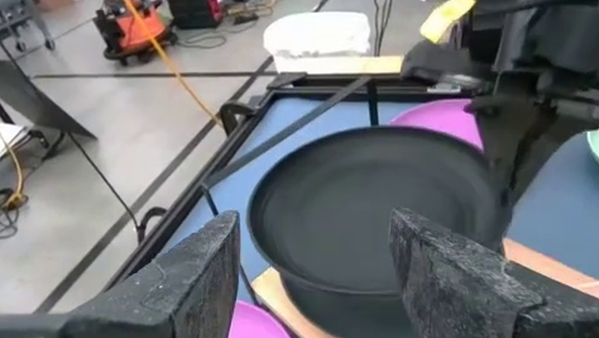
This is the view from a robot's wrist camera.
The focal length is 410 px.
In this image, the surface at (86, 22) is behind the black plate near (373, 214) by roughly 15.6 feet.
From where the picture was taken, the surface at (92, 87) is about 11.6 feet away.
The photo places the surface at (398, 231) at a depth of 0.3 feet.
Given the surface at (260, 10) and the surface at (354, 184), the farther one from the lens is the surface at (260, 10).
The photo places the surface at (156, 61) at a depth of 12.2 feet.
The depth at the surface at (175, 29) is 13.7 feet.
